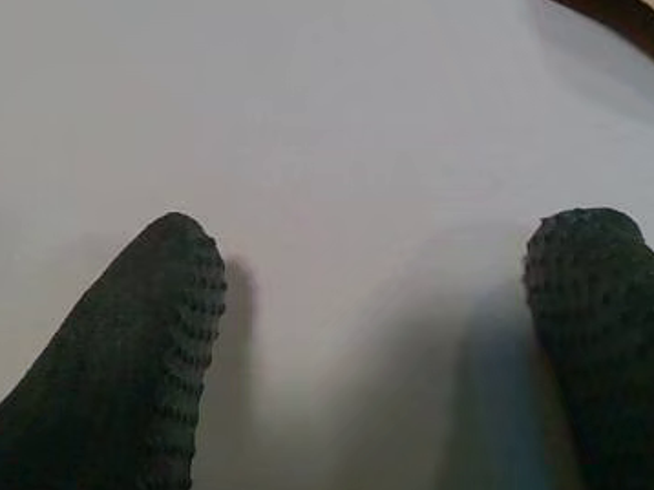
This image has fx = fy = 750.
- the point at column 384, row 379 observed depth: 4.1 in
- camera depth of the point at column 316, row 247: 4.6 in
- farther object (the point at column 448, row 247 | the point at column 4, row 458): The point at column 448, row 247
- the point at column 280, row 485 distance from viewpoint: 3.9 in
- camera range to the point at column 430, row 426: 3.9 in
